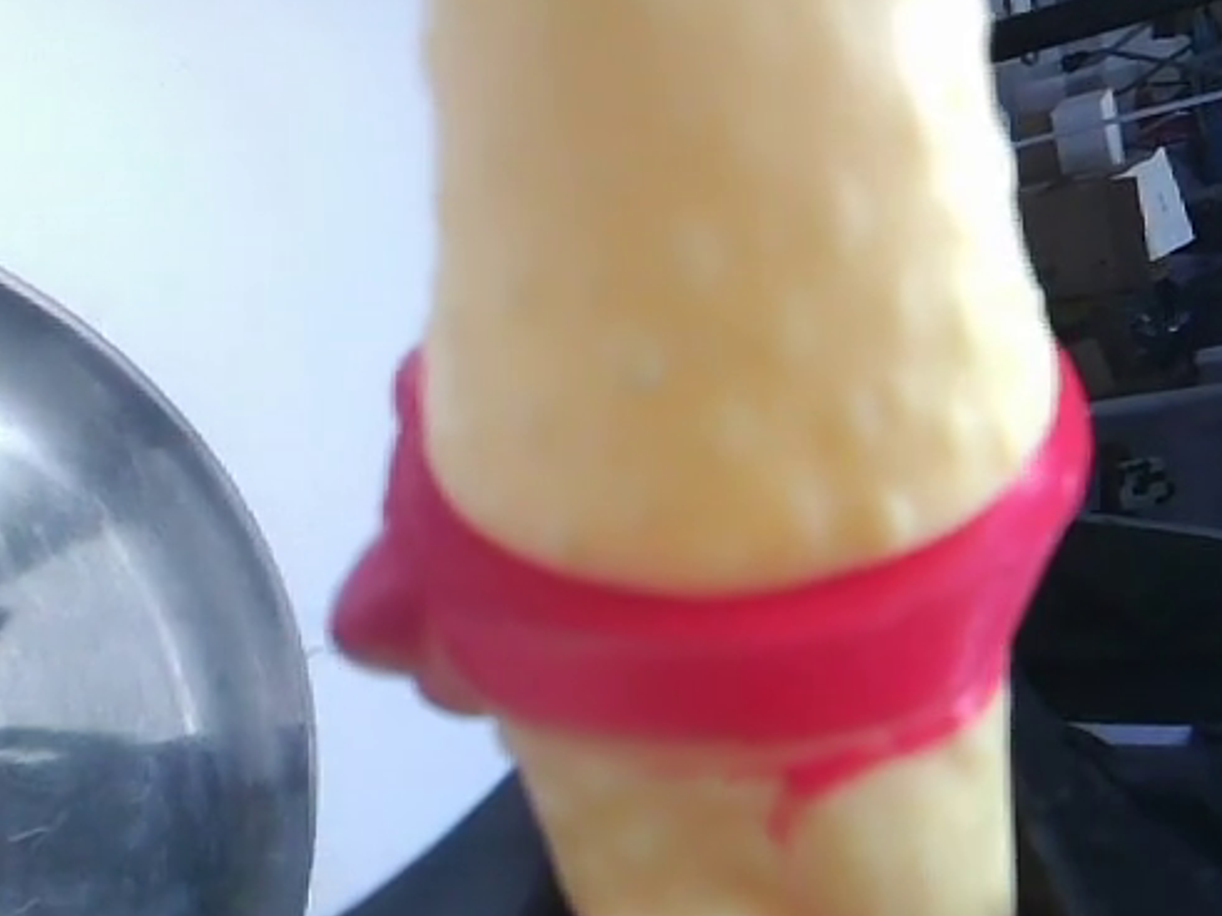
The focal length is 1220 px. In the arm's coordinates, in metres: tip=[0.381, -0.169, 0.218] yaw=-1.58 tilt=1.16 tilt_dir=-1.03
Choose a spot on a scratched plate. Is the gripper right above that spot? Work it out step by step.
Scratched plate: at (148, 700)
Going straight down, the gripper lands: left of the image
Gap right in the image ≈ 0.100 m
Gap up in the image ≈ 0.007 m
Image right, in the arm's axes = (cos(yaw), sin(yaw)) = (cos(-1.58), sin(-1.58)) = (-0.009, -1.000)
Image up, in the arm's axes = (-sin(yaw), cos(yaw)) = (1.000, -0.009)
Move = gap right * image right + gap up * image up = 0.100 * (-0.009, -1.000) + 0.007 * (1.000, -0.009) = (0.006, -0.100) m
Target = tip + move = (0.381, -0.169) + (0.006, -0.100) = (0.387, -0.269) m
Distance to move = sqrt(0.006^2 + (-0.100)^2) = 0.100 m
Lined up (within 0.02 m)? 0.100 >= 0.02, so no
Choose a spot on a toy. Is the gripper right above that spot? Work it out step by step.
Toy: at (745, 449)
Going straight down, the gripper lands: left of the image
Gap right in the image ≈ -0.050 m (as if seen from straight overhead; perspective puts the point's pixel right of the landing spot)
Gap up in the image ≈ 0.028 m
Image right, in the arm's axes = (cos(yaw), sin(yaw)) = (cos(-1.58), sin(-1.58)) = (-0.009, -1.000)
Image up, in the arm's axes = (-sin(yaw), cos(yaw)) = (1.000, -0.009)
Move = gap right * image right + gap up * image up = -0.050 * (-0.009, -1.000) + 0.028 * (1.000, -0.009) = (0.028, 0.050) m
Target = tip + move = (0.381, -0.169) + (0.028, 0.050) = (0.409, -0.119) m
Distance to move = sqrt(0.028^2 + 0.050^2) = 0.057 m
Lined up (within 0.02 m)? 0.057 >= 0.02, so no
